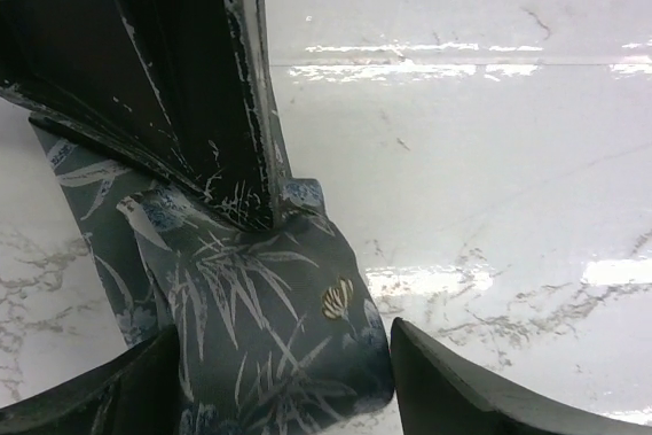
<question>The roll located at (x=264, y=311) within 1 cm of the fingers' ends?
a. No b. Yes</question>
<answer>a</answer>
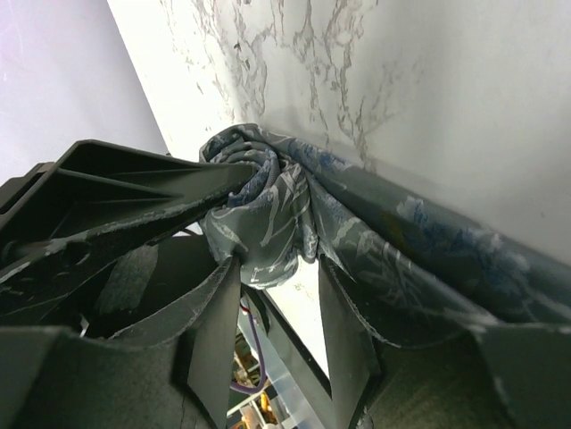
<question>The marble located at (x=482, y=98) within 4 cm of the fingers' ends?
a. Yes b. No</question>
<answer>b</answer>
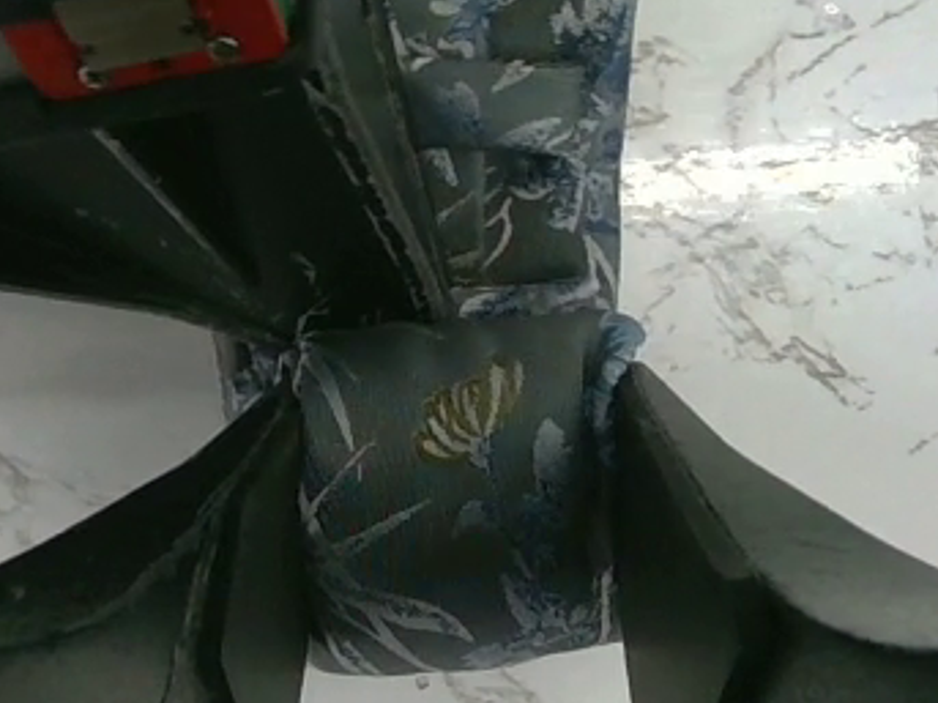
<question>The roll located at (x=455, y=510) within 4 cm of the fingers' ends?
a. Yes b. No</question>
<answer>a</answer>
